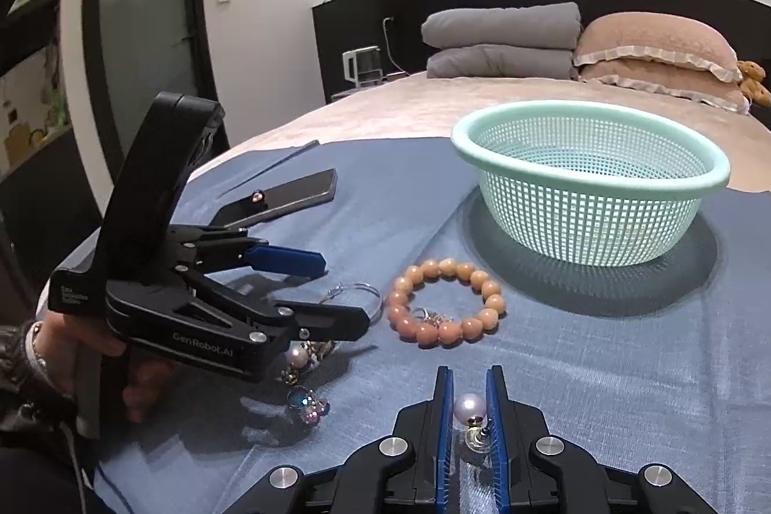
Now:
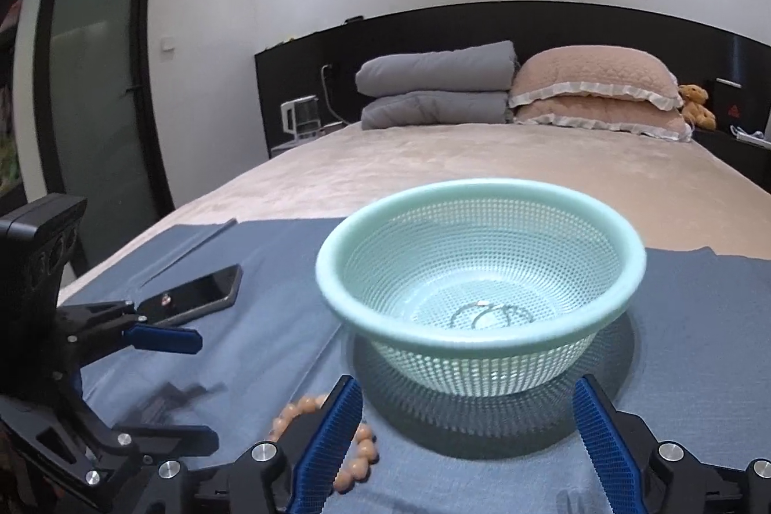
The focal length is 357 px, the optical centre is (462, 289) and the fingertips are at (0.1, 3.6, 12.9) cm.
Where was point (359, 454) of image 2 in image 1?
[490, 305]
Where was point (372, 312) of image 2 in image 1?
[511, 160]
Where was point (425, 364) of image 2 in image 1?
[561, 204]
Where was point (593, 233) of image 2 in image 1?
[680, 151]
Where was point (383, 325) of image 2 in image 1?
[524, 166]
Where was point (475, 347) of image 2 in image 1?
[605, 185]
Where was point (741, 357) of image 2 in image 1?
out of view
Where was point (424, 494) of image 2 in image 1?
[554, 342]
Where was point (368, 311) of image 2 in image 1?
[508, 159]
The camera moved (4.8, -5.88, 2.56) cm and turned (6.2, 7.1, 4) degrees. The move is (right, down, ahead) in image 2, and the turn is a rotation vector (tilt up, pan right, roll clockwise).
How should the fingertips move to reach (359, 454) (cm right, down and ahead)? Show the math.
Same point in image 1: (490, 305)
Lens distortion: too large to triangulate
Depth by eye ≈ 17.4 cm
Right of the camera ≈ -5.6 cm
Down from the camera ≈ 9.0 cm
Offset = (right, down, depth) - fingertips = (-5.6, 9.0, 17.4) - (0.1, 3.6, 12.9) = (-5.7, 5.4, 4.5) cm
Between the fingers? no
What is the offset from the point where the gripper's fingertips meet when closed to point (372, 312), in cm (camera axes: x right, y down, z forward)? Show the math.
Same point in image 1: (511, 160)
Lens distortion: too large to triangulate
Depth by eye ≈ 15.9 cm
Right of the camera = (x - centre x) × depth / focal length = (372 - 462) × 15.9 / 357 = -4.0 cm
Down from the camera = (y - centre y) × depth / focal length = (312 - 289) × 15.9 / 357 = 1.0 cm
Offset = (right, down, depth) - fingertips = (-4.0, 1.0, 15.9) - (0.1, 3.6, 12.9) = (-4.1, -2.6, 3.0) cm
Between the fingers? no
